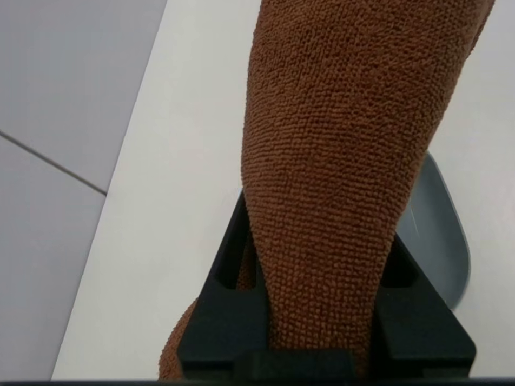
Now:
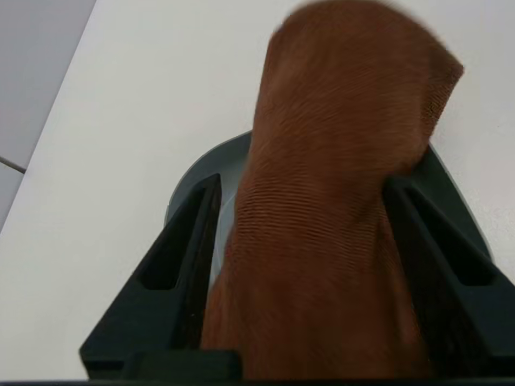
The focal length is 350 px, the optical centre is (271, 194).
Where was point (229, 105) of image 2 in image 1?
hidden
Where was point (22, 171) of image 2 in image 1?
[104, 193]
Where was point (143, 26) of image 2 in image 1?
[193, 72]
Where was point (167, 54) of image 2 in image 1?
[215, 96]
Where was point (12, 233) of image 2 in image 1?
[101, 242]
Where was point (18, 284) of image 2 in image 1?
[111, 281]
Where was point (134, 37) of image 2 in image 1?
[186, 81]
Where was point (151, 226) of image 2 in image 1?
[213, 233]
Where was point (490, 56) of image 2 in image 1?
[473, 93]
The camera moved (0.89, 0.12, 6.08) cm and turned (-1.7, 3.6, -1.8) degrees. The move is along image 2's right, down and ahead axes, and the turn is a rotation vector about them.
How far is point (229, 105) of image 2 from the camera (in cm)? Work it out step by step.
Same point in image 1: hidden, so can't triangulate
Depth: about 23.3 cm
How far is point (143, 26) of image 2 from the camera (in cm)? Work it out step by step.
Same point in image 1: (193, 72)
Lens distortion: small
With the camera's turn undone = (193, 72) rotated by (1.7, -3.6, 1.8) degrees = (173, 55)
Disparity in x = 173 - 143 = 30 px
Pixels from centre = 173 - 271 = -98 px
Depth = (focal length * move right - pixels from centre * move ahead) / disparity = (350 * 0.89 - (-98) * 6.08) / 30 = (311.5 - (-595.84)) / 30 = 907.34 / 30 = 30.2 cm
